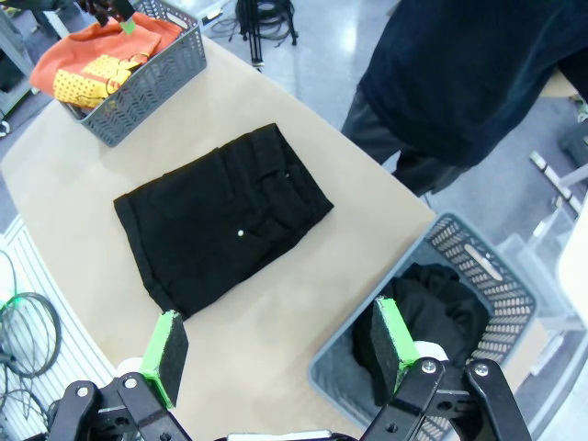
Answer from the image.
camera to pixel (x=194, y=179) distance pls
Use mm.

552 mm

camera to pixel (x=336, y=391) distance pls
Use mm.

478 mm

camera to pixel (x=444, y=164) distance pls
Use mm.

750 mm

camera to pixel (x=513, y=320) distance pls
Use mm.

433 mm

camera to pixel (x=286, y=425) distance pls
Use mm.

476 mm

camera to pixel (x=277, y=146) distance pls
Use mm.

548 mm

